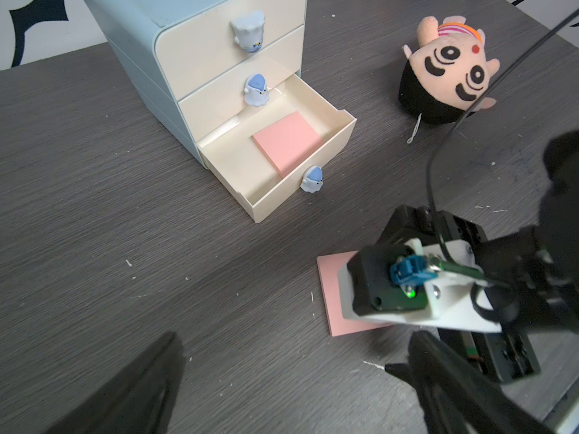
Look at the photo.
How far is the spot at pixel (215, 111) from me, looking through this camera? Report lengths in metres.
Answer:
0.252 m
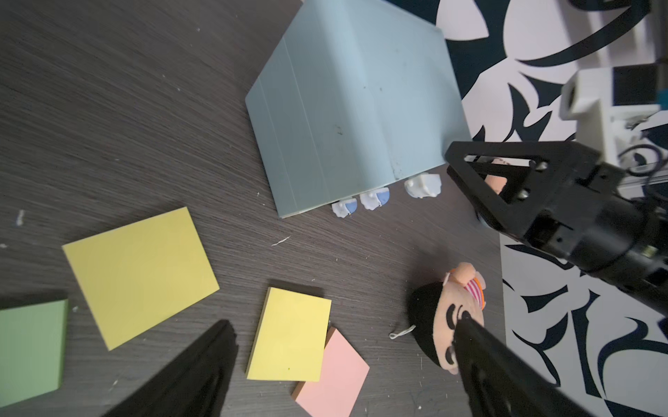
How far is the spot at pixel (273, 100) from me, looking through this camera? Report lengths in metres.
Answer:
0.214 m
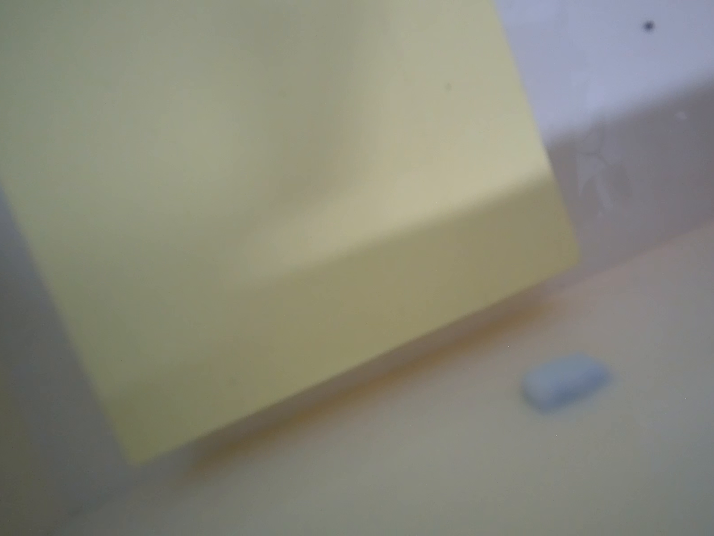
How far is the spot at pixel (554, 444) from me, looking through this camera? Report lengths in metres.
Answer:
0.029 m
